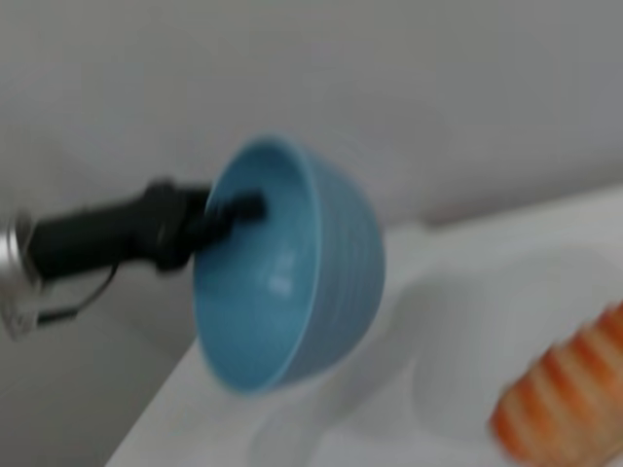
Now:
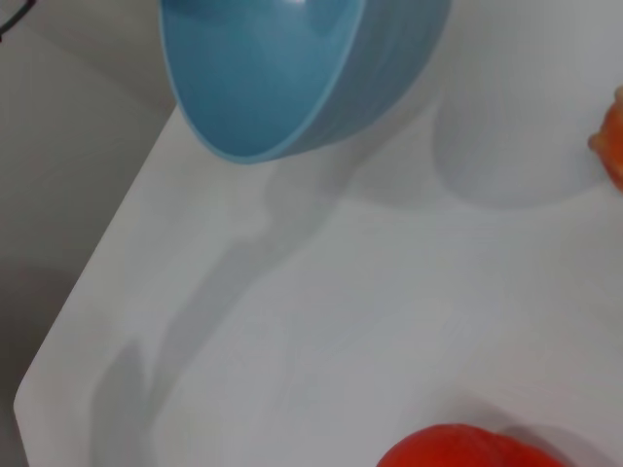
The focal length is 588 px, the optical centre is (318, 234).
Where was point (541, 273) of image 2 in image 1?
out of view
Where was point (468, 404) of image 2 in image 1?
out of view
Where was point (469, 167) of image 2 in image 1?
[424, 425]
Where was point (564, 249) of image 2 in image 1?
out of view
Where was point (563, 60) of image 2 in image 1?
[489, 347]
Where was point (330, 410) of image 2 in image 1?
out of view
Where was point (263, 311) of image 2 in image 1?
out of view
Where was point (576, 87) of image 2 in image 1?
[498, 369]
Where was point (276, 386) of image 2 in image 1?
out of view
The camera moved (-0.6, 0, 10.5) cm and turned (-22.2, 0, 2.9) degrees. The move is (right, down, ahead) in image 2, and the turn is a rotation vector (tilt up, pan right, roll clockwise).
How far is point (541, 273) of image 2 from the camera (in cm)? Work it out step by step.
Match in image 1: out of view, so can't triangulate
Depth by eye ≈ 25.5 cm
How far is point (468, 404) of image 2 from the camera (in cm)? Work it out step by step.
Match in image 1: out of view, so can't triangulate
Depth by eye ≈ 25.1 cm
